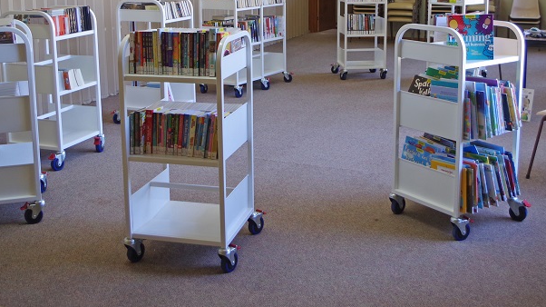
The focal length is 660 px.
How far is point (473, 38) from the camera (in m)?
4.051
